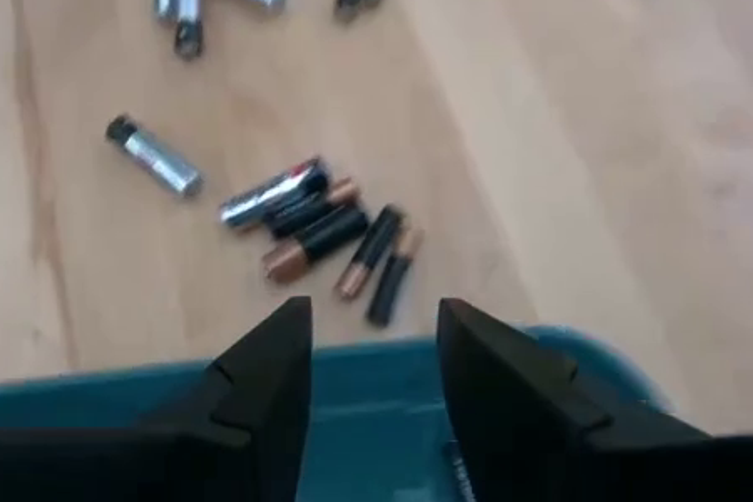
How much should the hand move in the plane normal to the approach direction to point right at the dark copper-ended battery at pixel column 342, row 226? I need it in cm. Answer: Left: 0.5 centimeters, down: 2.6 centimeters
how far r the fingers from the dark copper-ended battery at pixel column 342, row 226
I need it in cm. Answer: 11.9 centimeters
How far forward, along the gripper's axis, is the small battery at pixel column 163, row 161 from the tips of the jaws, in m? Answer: 0.138 meters
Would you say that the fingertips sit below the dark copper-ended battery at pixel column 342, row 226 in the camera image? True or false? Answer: True
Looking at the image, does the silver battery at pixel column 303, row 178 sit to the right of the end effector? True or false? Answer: False
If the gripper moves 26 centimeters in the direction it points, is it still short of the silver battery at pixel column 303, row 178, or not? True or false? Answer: False
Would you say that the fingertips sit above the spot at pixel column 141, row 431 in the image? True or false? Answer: True
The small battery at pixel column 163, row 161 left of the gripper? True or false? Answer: True
